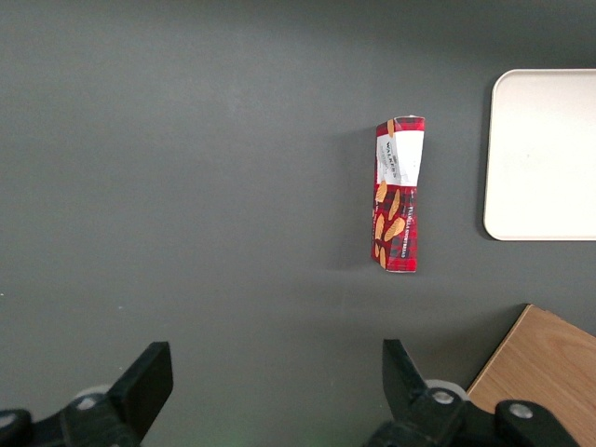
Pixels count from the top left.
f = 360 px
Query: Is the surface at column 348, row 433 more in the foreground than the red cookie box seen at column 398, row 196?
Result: no
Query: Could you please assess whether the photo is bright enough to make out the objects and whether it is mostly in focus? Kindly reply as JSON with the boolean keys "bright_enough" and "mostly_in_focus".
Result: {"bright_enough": true, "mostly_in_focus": true}
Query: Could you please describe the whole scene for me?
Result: A plain grey surface holds a red plaid package with pictures of almond-shaped items on it and a pale tray-like object with rounded corners at the right edge. A piece with a wood-grain surface sits in the lower right corner. Black gripper parts reach in from the bottom of the view.
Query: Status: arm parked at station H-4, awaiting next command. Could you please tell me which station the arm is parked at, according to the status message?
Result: Station H-4
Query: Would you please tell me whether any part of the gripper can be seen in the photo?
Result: Yes, dark gripper parts are visible along the bottom edge.
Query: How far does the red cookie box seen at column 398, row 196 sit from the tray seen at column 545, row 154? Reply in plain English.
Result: Around 27.7 cm.
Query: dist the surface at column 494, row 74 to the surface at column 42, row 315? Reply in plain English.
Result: approx 84.0 cm
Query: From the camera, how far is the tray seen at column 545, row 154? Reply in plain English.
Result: Around 57.1 cm.
